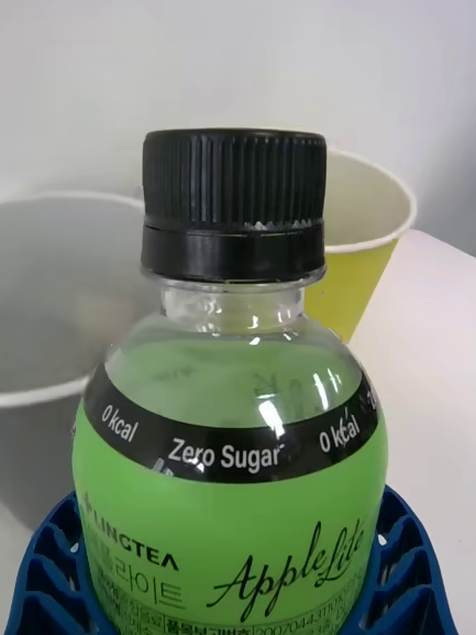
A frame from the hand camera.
Work out how far the point at (469, 634) is from the camera's viewpoint. Round it.

It's about 0.32 meters away.

How far from the camera would you say the point at (25, 512) is? Round it.

The camera is 0.31 meters from the point at (25, 512).

So which is further, the point at (61, 232) or the point at (468, 418)?

The point at (468, 418) is the more distant one.

